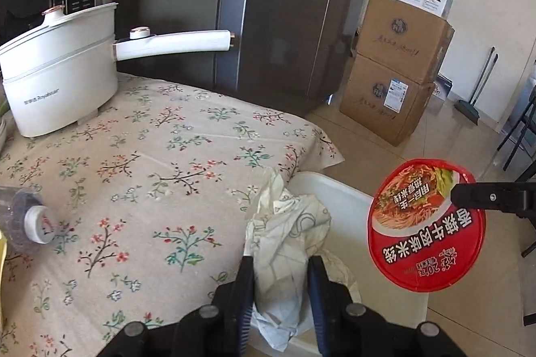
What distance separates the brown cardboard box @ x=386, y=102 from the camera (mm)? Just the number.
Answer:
904
